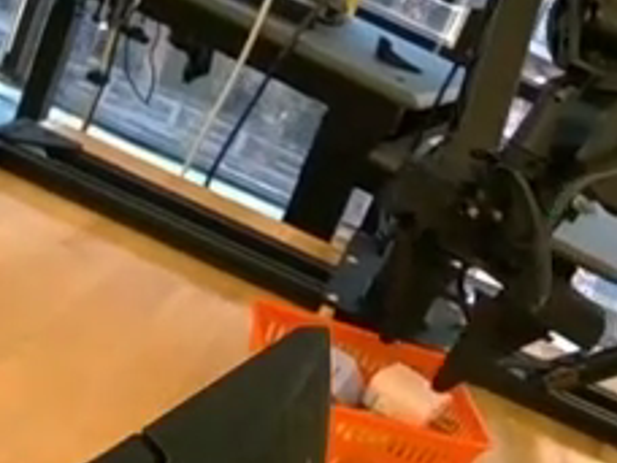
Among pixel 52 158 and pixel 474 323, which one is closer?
pixel 474 323

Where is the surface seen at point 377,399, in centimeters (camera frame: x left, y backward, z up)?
(-4.7, -57.9, -11.0)

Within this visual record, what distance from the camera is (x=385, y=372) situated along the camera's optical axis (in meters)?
0.613

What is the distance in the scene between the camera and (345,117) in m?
1.153

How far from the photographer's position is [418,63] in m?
1.358

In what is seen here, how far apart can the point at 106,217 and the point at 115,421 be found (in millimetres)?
288

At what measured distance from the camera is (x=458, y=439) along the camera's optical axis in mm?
539

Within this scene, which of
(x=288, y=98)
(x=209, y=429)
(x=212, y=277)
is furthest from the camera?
(x=288, y=98)

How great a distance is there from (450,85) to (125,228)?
71.5cm

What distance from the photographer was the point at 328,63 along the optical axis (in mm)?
1143

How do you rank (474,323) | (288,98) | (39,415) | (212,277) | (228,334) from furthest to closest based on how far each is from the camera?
(288,98) > (212,277) > (228,334) > (474,323) > (39,415)

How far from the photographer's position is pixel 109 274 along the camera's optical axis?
682 mm

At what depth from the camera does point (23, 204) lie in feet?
2.416

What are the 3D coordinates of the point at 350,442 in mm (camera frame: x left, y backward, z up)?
(-27, -532, -127)

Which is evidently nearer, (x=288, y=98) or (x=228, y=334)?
(x=228, y=334)

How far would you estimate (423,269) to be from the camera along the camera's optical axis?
0.678 m

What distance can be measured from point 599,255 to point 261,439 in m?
1.087

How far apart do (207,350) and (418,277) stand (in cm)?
17.0

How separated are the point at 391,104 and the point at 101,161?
43.1 cm

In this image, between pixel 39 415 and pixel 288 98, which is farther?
pixel 288 98

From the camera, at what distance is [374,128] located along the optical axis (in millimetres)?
1147

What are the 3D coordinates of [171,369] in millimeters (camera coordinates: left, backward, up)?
(88, -596, -91)

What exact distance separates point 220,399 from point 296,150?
115.7 centimetres
